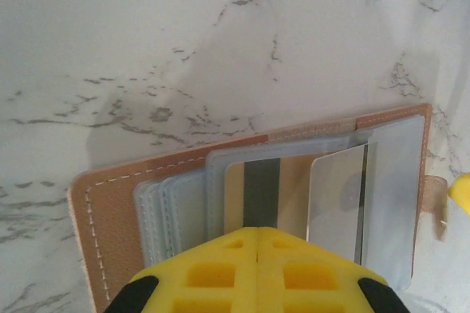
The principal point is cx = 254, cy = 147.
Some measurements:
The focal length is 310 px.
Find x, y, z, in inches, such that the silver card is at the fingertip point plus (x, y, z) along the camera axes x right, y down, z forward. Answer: [1.2, -0.6, 0.8]
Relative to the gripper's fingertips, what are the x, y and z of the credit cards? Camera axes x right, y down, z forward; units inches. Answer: [0.0, -0.6, -0.1]
